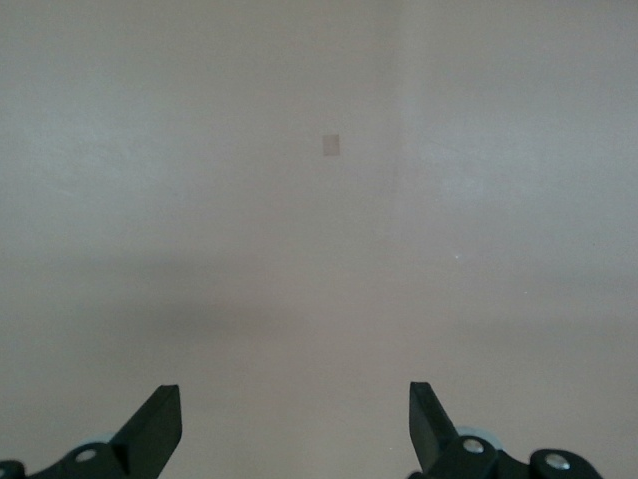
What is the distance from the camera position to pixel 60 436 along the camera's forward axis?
1.975 feet

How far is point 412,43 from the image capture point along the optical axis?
535 mm

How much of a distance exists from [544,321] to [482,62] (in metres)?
0.389

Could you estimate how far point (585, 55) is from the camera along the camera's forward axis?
53.5 centimetres

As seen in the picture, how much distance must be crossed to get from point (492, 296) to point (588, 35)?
38.6cm

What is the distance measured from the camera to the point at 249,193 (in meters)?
0.560

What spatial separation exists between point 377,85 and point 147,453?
52.4 centimetres

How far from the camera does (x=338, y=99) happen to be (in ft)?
1.785

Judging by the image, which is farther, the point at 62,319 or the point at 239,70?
the point at 62,319

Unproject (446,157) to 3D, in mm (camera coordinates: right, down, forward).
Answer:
(182, -117, 552)

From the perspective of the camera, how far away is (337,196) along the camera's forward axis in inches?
22.03

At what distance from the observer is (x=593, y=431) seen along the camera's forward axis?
1.951 ft

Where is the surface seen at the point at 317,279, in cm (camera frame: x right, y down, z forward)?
(-0.2, 5.9, 57.4)

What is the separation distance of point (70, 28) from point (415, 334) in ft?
2.148

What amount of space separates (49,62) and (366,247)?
0.515 metres

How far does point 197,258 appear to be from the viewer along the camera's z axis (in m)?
0.571

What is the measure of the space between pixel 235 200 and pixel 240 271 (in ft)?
0.342

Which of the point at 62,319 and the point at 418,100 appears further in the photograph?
the point at 62,319

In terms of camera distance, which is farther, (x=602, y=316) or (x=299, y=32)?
(x=602, y=316)

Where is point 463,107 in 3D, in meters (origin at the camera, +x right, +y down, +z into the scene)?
(0.203, -0.186, 0.544)

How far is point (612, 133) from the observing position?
0.545 meters
